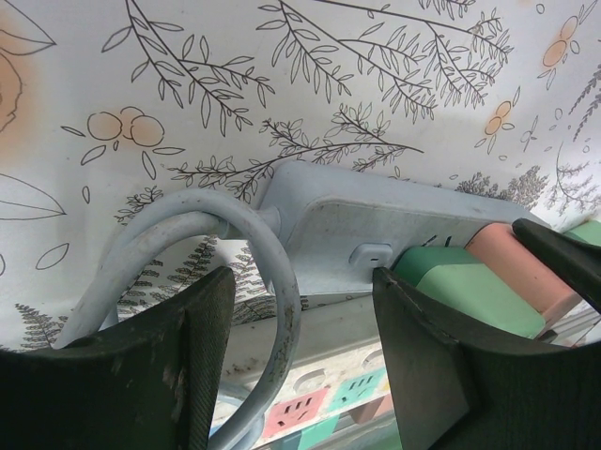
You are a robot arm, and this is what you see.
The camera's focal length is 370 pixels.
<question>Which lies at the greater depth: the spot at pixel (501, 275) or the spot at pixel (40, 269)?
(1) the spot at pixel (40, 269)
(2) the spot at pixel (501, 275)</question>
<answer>(2)</answer>
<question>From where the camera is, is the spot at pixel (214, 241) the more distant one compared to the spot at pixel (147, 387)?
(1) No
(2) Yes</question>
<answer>(2)</answer>
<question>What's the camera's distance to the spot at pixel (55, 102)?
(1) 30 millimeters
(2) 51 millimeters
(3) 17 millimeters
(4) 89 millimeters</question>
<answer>(4)</answer>
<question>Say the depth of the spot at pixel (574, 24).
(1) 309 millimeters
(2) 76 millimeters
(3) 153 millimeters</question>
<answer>(3)</answer>
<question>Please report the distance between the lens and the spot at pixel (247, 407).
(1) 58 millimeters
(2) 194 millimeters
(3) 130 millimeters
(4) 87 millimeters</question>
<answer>(3)</answer>
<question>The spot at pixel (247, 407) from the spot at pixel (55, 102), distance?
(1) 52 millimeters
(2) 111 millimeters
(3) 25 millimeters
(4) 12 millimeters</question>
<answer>(2)</answer>
